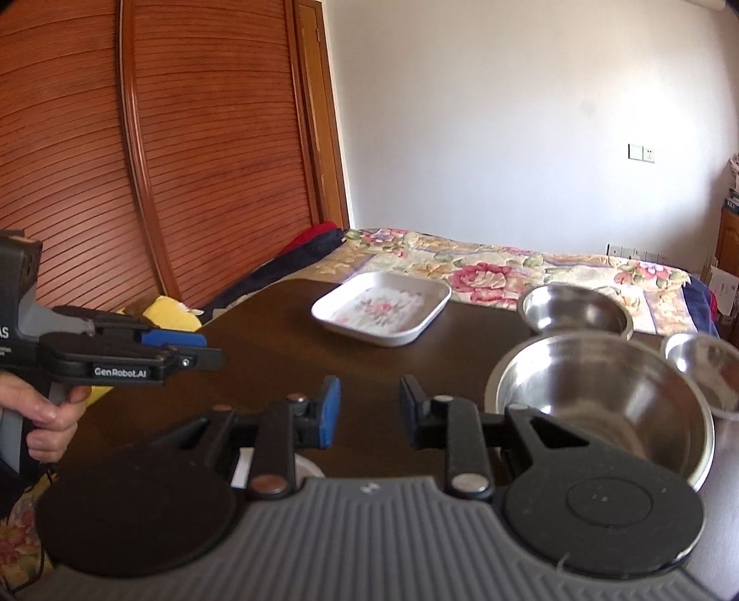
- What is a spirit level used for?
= It is used to check whether a surface is perfectly horizontal or vertical.
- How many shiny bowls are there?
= There are three shiny bowls.
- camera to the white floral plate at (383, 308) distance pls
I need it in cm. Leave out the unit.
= 40
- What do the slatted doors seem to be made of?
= They seem to be made of reddish-brown wood.
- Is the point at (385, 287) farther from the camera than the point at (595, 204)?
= no
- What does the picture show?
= A gripper faces a dark table with shiny bowls and a white floral dish, while a hand holds another gripper at the left and a flowery bed cover lies behind.
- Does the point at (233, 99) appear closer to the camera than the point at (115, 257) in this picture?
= no
